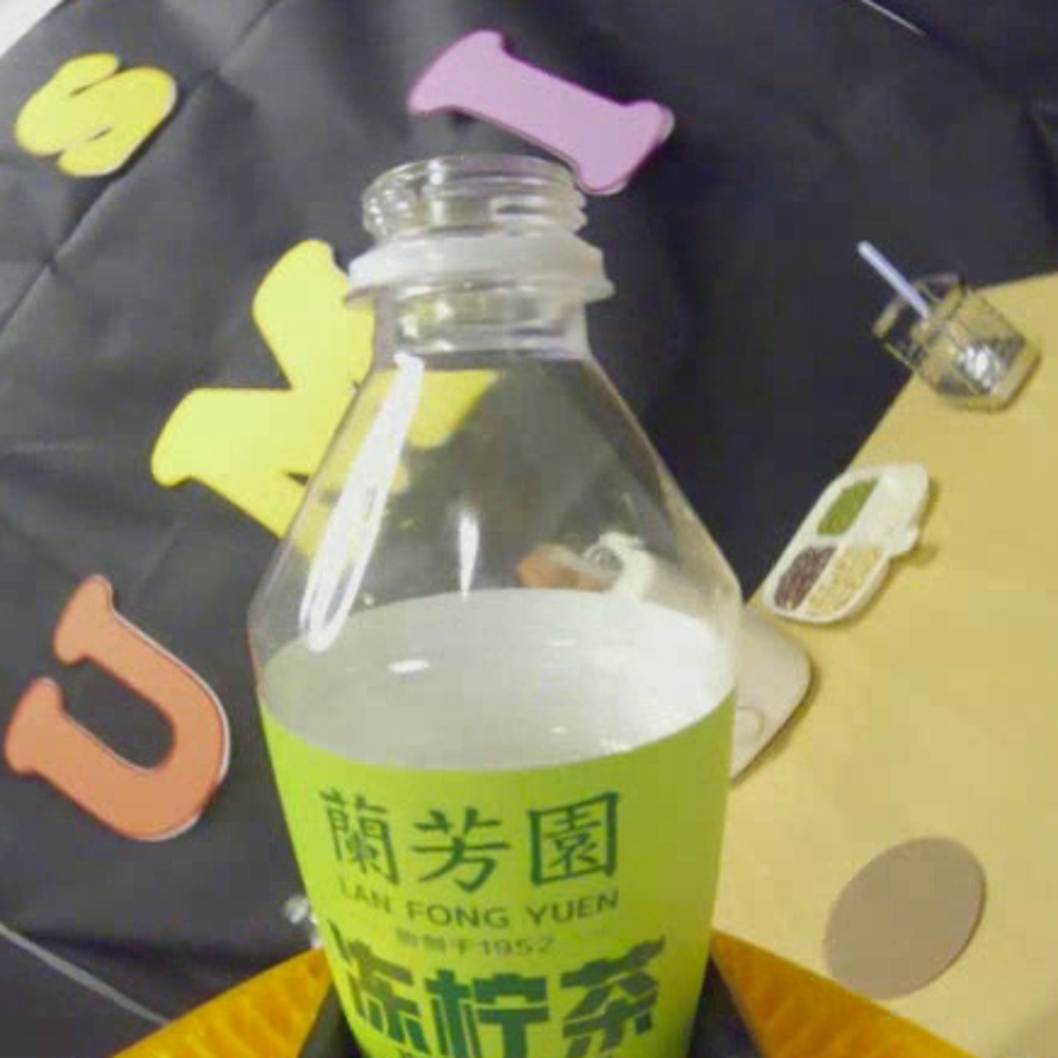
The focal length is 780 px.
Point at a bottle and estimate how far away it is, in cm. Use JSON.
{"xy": [496, 600], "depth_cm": 8.2}
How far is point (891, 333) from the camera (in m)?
0.582
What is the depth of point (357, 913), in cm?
8.9
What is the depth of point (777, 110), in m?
0.669
